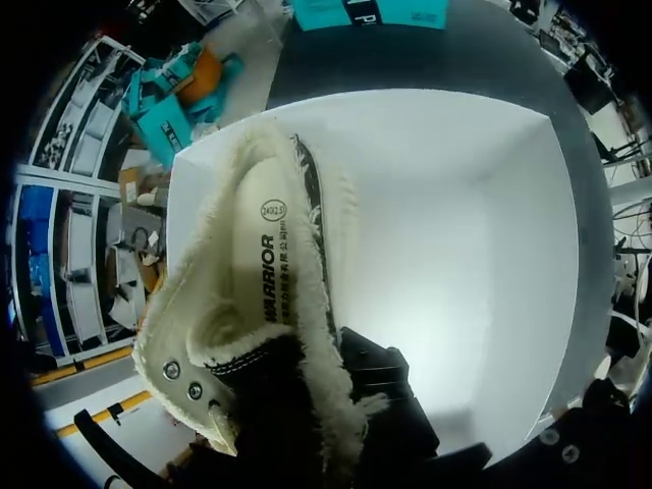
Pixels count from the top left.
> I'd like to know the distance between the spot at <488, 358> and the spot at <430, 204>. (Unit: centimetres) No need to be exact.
Going straight from the spot at <488, 358> to the spot at <430, 204> covers 22cm.
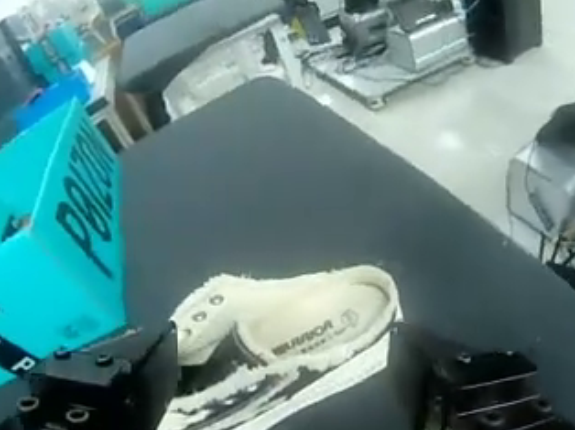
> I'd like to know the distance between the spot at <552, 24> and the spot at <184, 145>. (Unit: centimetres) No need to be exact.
Going straight from the spot at <552, 24> to the spot at <184, 145> covers 266cm.
